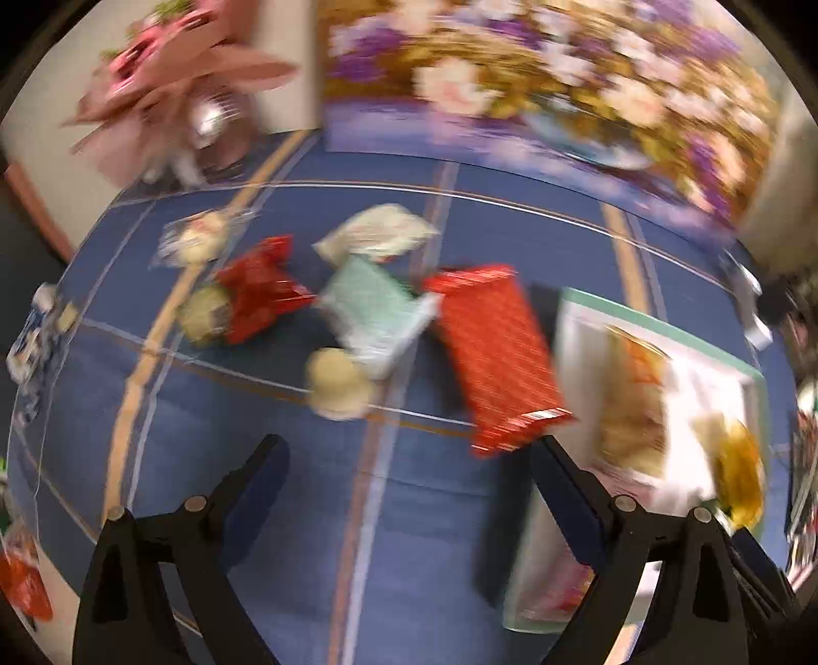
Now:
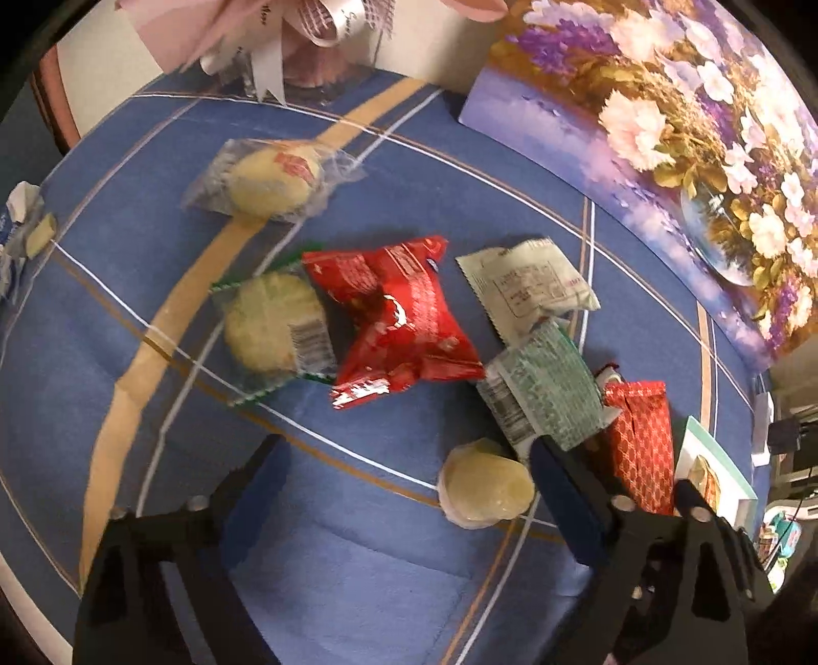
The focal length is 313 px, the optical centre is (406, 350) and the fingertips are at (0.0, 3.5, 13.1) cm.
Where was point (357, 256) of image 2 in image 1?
[234, 264]
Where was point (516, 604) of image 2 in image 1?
[411, 498]
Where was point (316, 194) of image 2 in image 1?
[225, 238]
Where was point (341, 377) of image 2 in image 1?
[231, 329]
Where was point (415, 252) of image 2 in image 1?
[257, 249]
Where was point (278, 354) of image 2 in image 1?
[204, 326]
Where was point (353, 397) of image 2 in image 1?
[237, 337]
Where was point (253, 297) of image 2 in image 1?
[192, 302]
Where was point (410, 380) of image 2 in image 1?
[267, 322]
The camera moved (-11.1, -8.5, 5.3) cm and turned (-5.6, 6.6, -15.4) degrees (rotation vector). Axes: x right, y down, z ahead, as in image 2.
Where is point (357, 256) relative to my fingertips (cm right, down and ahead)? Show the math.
Match in image 1: (234, 264)
Lens distortion: too large to triangulate
Depth by eye ≈ 13.7 cm
Right of the camera ≈ -2.2 cm
Down from the camera ≈ -4.3 cm
Offset = (right, down, depth) - fingertips = (-2.2, -4.3, 13.7) - (0.0, 3.5, 13.1) = (-2.2, -7.8, 0.6) cm
Between the fingers? no
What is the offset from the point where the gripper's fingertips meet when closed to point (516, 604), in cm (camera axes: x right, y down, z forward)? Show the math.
Match in image 1: (411, 498)
Lens distortion: too large to triangulate
Depth by eye ≈ 13.3 cm
Right of the camera ≈ 6.6 cm
Down from the camera ≈ 15.2 cm
Offset = (right, down, depth) - fingertips = (6.6, 15.2, 13.3) - (0.0, 3.5, 13.1) = (6.6, 11.7, 0.2) cm
Between the fingers? no
